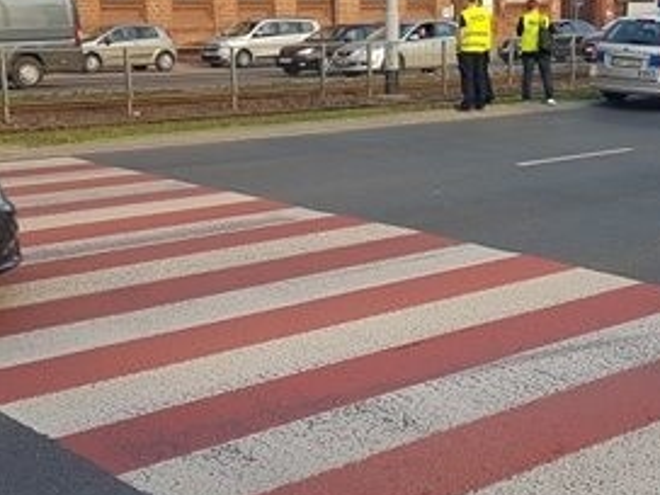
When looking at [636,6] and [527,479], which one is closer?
[527,479]

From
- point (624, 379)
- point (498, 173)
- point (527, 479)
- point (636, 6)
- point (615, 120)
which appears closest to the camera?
point (527, 479)

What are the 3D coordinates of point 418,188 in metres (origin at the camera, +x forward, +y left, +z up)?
(10.55, -0.87, 0.59)

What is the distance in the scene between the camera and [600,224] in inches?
342

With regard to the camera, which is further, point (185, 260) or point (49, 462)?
point (185, 260)

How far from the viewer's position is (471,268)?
23.9 ft

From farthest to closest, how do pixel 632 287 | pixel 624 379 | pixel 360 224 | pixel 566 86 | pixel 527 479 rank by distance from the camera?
1. pixel 566 86
2. pixel 360 224
3. pixel 632 287
4. pixel 624 379
5. pixel 527 479

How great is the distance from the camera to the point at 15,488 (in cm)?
415

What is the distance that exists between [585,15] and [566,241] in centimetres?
4184

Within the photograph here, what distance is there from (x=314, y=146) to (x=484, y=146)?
2185 millimetres

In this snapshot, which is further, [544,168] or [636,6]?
[636,6]

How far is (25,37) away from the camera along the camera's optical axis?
2490 cm

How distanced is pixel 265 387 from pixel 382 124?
38.0 feet

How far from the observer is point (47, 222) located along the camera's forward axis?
905cm

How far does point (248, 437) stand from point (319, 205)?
5338mm

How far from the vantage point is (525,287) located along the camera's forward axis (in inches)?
268

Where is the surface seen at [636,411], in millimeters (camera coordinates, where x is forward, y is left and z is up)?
(4738, -1342, -711)

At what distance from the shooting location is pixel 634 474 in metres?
4.14

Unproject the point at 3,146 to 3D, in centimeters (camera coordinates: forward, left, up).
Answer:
(1370, 406, 127)

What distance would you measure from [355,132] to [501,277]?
8814 mm

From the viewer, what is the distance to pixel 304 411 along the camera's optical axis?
189 inches

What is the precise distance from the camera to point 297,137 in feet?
49.6

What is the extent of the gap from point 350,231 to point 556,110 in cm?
1046
